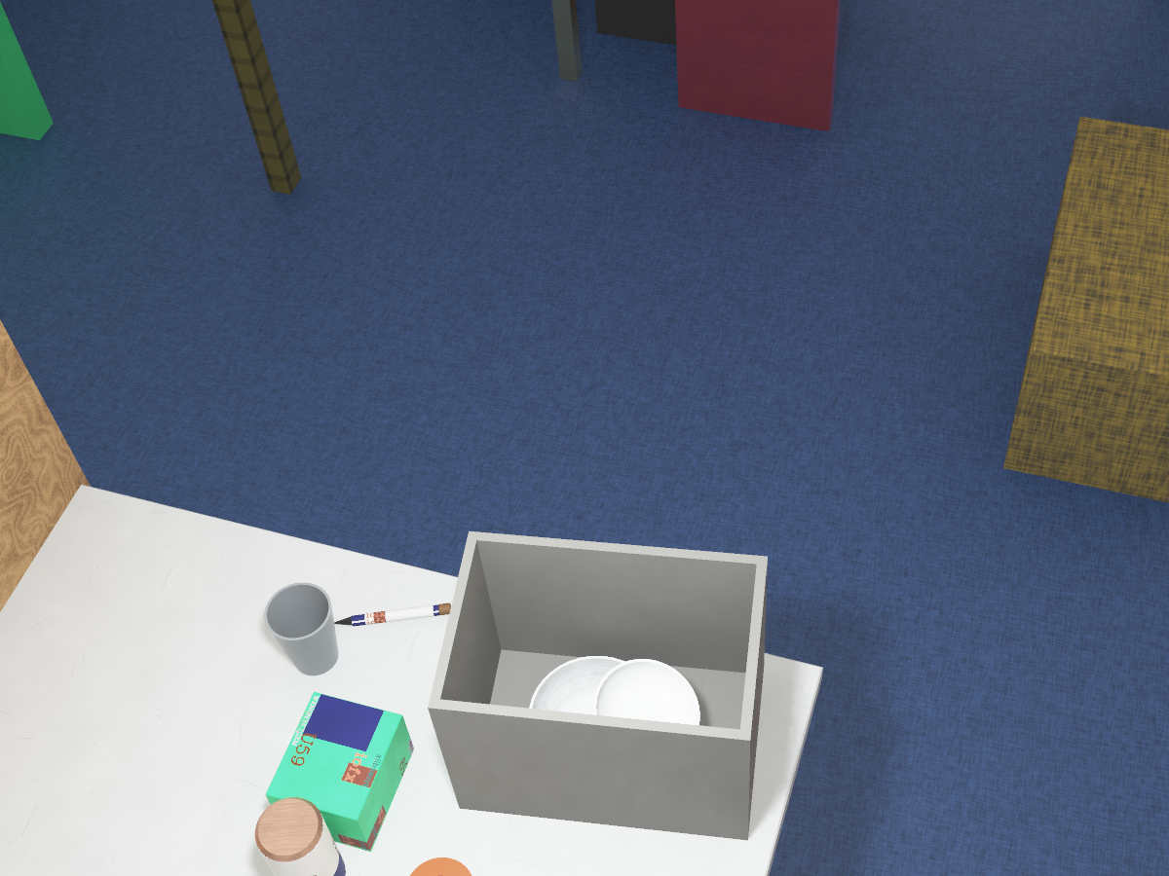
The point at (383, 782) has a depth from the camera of 161 cm.
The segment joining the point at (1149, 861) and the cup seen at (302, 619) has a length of 124 cm.
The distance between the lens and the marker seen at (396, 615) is 178 cm.
